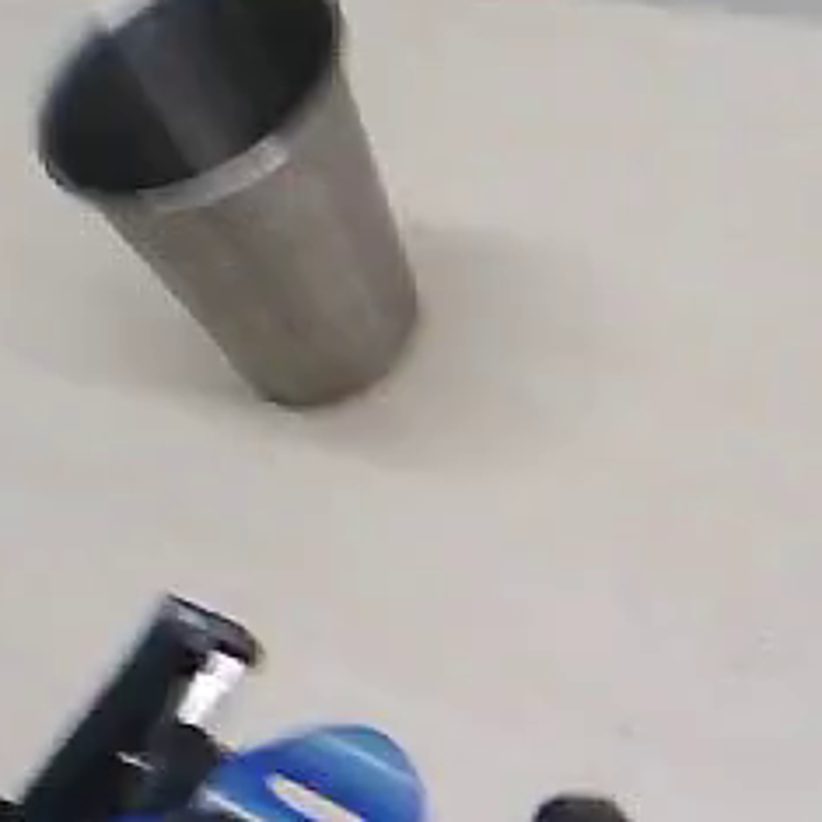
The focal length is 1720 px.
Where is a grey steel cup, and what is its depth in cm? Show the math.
Position in the image: (197, 117)
Edge pixels: (118, 227), (371, 159)
Apparent span = √((371 − 118)² + (227 − 159)²) = 262 px
Physical span ≈ 7.4 cm
Depth = focal length × physical span / apparent span = 1720 × 7.4 / 262 = 48.6 cm
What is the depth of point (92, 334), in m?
0.583
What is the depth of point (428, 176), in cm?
57.3
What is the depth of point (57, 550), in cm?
53.8
